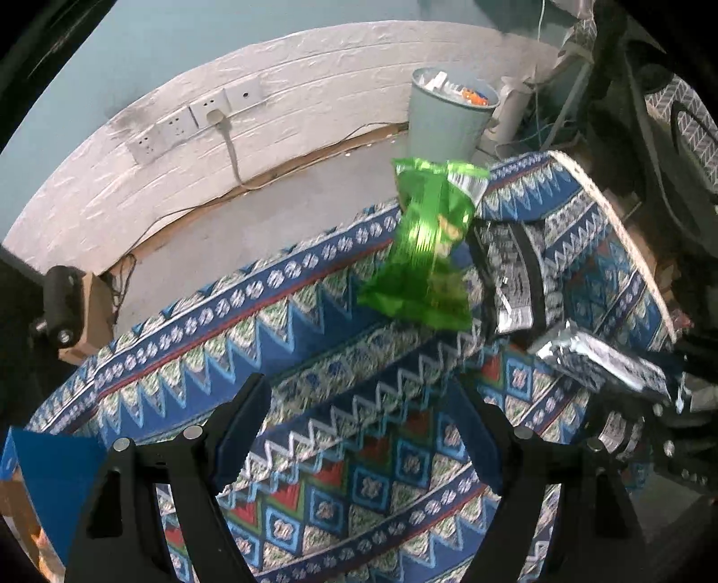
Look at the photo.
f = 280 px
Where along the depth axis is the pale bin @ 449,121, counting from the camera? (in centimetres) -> Around 54.0cm.
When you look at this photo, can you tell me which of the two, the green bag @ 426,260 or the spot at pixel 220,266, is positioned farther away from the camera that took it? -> The spot at pixel 220,266, it's more distant.
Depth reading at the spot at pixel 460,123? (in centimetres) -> Close to 53.3cm.
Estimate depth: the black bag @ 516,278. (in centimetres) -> I'd estimate 18.1cm.
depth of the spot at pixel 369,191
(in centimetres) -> Approximately 72.2cm.
